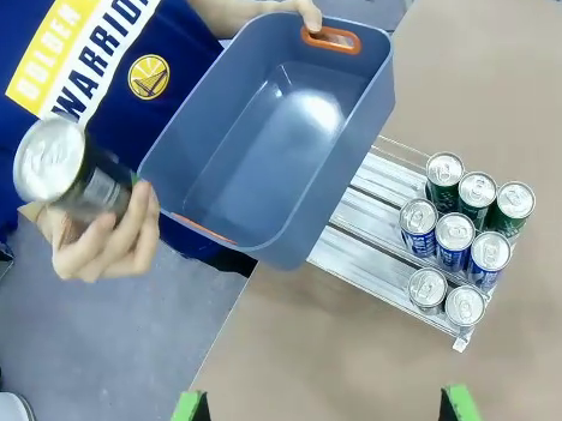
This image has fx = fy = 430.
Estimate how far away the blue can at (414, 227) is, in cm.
57.3
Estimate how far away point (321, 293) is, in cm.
71.6
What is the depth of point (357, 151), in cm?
45.3
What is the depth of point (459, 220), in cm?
54.0
